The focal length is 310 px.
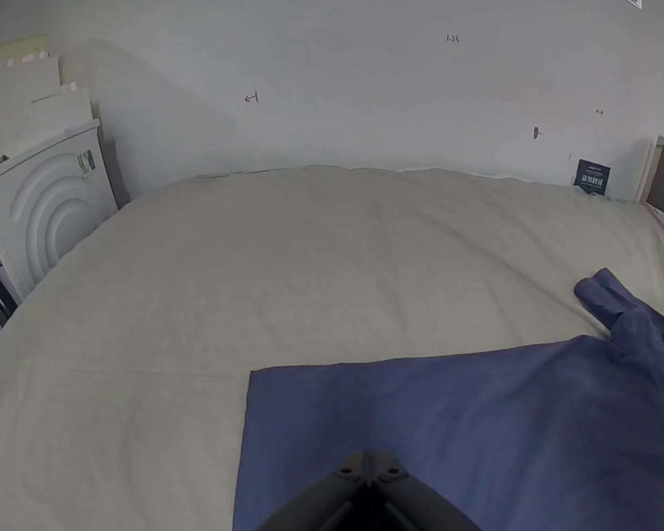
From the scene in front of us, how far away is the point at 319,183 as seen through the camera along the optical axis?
80.5 centimetres

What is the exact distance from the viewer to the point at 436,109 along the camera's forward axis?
915 mm

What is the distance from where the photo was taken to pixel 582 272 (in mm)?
410

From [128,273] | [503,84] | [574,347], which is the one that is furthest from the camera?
[503,84]

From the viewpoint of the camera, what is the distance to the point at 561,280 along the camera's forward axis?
390 mm

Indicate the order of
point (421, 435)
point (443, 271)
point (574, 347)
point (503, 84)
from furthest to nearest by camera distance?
1. point (503, 84)
2. point (443, 271)
3. point (574, 347)
4. point (421, 435)

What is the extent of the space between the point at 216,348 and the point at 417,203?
0.52m

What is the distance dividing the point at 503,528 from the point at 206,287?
46.0cm

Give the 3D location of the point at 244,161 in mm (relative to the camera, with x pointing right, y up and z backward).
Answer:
(-321, 382, -1063)

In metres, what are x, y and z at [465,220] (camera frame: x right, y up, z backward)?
(0.263, 0.098, -0.575)

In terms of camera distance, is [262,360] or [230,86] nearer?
[262,360]

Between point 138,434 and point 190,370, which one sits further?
point 190,370

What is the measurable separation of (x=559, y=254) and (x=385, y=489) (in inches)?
22.43

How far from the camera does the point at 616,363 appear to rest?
0.25 meters

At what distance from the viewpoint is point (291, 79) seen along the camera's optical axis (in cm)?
91.6

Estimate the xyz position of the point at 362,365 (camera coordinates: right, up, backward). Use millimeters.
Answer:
(30, -100, -294)

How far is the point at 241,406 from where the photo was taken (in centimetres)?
26.4

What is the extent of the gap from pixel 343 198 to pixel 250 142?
1.790 ft

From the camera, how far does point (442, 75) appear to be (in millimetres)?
854

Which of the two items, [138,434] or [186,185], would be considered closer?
[138,434]

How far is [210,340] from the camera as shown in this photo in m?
0.34

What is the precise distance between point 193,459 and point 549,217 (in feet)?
2.68

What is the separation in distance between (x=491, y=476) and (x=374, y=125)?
1.01 m
